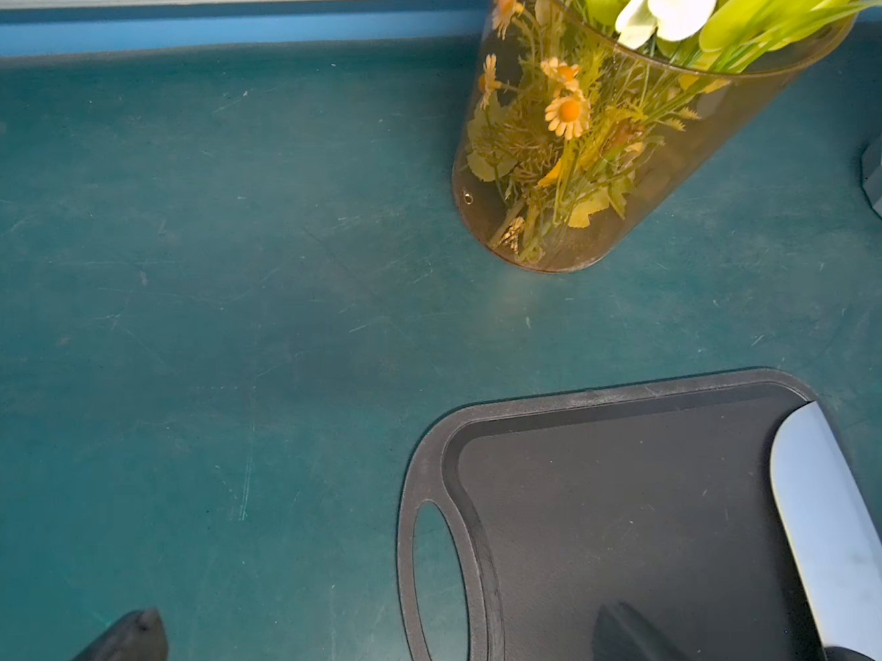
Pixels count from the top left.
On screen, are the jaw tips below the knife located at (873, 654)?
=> No.
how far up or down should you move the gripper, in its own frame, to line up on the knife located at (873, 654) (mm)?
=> Down 185 mm.
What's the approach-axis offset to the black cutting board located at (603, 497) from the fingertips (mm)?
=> 152 mm.
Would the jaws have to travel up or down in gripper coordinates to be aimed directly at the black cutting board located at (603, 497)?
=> Down.
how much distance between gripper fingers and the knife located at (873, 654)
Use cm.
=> 36.3 cm.
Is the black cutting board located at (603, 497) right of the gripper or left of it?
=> Right.
